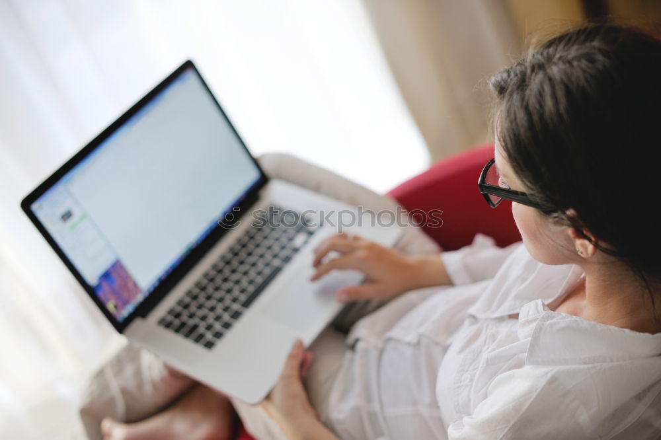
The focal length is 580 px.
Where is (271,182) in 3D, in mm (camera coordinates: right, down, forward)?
(-130, -82, 1265)

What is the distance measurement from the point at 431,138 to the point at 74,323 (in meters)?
1.27

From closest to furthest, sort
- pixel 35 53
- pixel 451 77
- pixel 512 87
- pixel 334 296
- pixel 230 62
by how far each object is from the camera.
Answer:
pixel 512 87
pixel 334 296
pixel 35 53
pixel 230 62
pixel 451 77

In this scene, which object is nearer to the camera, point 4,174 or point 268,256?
point 268,256

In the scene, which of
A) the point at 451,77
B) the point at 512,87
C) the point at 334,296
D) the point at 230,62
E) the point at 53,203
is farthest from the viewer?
the point at 451,77

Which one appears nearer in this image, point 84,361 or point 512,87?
point 512,87

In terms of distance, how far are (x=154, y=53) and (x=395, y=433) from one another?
1.10m

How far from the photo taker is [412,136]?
2031mm

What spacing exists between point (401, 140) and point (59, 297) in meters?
1.21

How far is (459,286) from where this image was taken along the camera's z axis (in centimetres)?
108

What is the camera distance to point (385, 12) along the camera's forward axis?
1.73 m

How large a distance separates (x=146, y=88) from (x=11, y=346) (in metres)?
0.80

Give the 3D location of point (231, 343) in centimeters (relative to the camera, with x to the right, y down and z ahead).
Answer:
(-17, 22, 102)

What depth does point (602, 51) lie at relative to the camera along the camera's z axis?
1.90 feet

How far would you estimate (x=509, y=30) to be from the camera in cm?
194

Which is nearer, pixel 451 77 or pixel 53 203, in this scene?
pixel 53 203

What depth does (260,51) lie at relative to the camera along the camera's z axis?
1657 mm

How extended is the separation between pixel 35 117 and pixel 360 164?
3.40 ft

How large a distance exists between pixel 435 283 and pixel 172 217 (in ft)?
1.68

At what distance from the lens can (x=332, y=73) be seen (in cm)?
183

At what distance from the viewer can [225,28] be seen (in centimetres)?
157

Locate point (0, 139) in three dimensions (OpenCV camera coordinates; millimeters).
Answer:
(-771, -189, 1344)

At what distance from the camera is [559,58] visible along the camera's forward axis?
2.00ft
